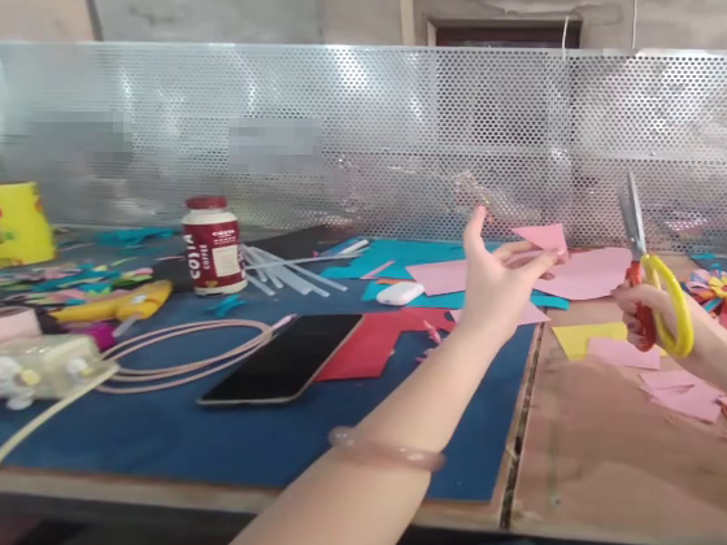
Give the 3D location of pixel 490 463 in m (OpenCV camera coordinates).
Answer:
(0.084, 0.168, 0.300)

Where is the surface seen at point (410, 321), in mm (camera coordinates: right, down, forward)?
(53, 76, 522)

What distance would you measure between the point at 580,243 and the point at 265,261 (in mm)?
556

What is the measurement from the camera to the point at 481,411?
0.348m

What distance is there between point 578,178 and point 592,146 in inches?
3.29

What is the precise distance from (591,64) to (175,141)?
3.637 feet

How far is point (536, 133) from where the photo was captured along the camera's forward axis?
0.671 meters

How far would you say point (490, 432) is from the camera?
1.064 ft

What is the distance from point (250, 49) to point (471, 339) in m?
1.129

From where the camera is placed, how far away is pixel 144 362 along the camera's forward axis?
534mm

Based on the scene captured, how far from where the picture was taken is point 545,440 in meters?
0.312

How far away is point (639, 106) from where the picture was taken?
0.551 meters

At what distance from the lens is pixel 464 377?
1.014ft

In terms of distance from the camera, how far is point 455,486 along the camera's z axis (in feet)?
0.946

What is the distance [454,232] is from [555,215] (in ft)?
0.736

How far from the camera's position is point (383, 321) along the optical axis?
529 millimetres

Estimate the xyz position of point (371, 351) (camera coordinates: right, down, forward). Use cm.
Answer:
(1.2, 10.2, 46.8)
